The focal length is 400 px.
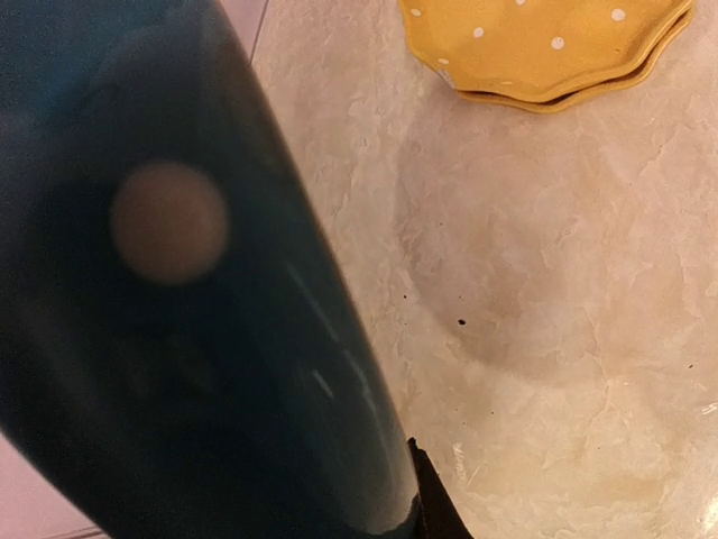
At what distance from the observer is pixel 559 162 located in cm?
19.6

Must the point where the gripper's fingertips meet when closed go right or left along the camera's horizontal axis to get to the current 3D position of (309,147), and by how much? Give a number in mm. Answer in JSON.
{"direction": "left", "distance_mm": 48}

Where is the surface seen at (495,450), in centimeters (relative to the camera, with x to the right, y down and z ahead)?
(8.8, 11.8, 23.1)

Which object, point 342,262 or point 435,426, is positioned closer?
point 435,426

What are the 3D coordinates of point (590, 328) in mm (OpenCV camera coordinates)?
(125, 31, 189)

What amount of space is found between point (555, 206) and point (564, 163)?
2.5 cm

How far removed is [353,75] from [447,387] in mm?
254

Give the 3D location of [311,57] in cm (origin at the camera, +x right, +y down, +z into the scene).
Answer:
(-4.7, -20.3, 34.1)

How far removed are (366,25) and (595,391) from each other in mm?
316

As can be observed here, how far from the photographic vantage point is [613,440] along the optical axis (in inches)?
6.96

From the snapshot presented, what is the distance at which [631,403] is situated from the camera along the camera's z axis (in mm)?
171

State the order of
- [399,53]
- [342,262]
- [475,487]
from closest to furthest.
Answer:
[475,487], [399,53], [342,262]

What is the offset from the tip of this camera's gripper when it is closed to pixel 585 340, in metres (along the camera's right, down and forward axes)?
(0.122, -0.012, 0.097)

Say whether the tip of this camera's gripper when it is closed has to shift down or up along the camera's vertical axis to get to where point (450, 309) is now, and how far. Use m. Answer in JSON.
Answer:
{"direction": "up", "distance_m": 0.025}

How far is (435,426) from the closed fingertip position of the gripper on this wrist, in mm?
188

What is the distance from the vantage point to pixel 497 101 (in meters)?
0.198

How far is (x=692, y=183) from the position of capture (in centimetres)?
14.5

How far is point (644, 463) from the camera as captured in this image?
162 millimetres

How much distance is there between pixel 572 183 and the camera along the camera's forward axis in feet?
0.631

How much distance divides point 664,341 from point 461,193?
0.150 metres

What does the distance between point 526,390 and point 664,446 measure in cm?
9.2

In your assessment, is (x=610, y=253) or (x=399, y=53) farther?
(x=399, y=53)

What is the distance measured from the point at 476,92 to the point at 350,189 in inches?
5.45

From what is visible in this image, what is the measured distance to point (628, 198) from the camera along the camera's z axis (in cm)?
17.0

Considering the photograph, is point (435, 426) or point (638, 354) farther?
point (435, 426)

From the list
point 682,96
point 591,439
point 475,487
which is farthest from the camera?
point 475,487

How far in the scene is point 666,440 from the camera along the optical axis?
154 mm
